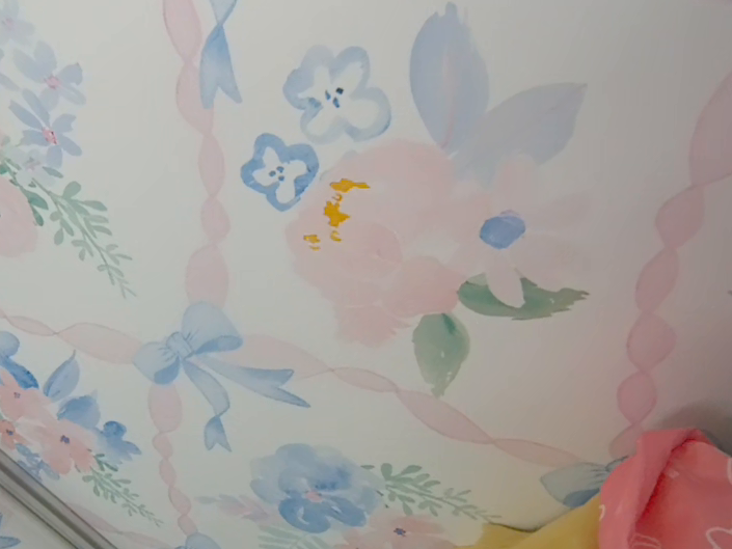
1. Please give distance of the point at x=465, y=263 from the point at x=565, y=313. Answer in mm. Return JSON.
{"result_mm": 83}
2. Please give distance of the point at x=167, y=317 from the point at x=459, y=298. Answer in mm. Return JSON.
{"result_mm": 273}
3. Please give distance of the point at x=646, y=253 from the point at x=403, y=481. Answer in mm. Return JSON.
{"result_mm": 322}
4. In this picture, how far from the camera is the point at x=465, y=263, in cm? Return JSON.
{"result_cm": 57.0}
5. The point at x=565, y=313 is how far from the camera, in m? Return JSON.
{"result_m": 0.581}
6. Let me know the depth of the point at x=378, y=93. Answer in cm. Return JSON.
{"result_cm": 50.3}
